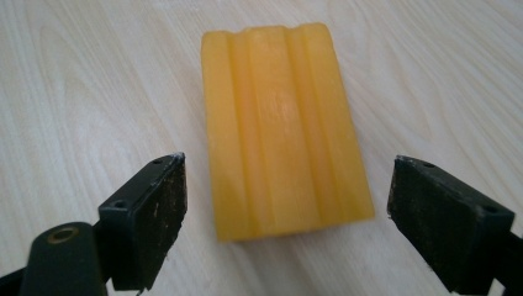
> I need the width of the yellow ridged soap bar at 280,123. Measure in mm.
approximately 70 mm
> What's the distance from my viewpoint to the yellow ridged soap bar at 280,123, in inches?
approximately 5.1 in
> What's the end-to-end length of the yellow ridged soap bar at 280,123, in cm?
approximately 10.6 cm
